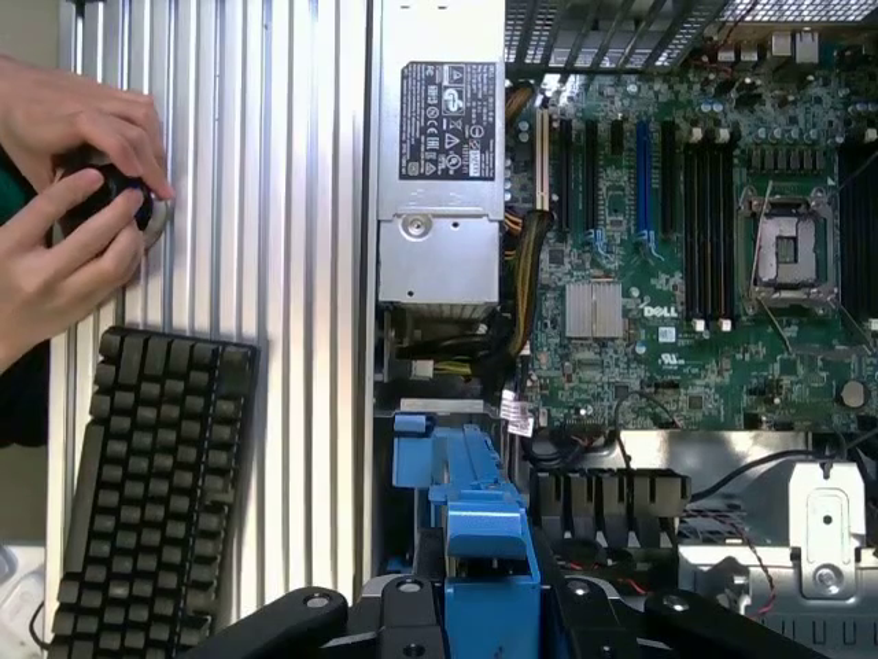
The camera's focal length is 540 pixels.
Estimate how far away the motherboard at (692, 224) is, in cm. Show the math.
Real size ≈ 28.4 cm
Opposite edges: (692, 66), (692, 427)
Apparent size = 427 − 66 = 361 px
Distance = focal length × real size ÷ apparent size = 540 × 28.4 ÷ 361 = 42.5 cm
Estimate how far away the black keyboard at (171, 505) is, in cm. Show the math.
Real size ≈ 11.6 cm
Opposite edges: (77, 489), (229, 515)
Apparent size = √((229 − 77)² + (515 − 489)²) = 154 px
Distance = focal length × real size ÷ apparent size = 540 × 11.6 ÷ 154 = 40.7 cm
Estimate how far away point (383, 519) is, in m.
0.315
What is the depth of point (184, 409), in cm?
40.8
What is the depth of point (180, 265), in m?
0.447
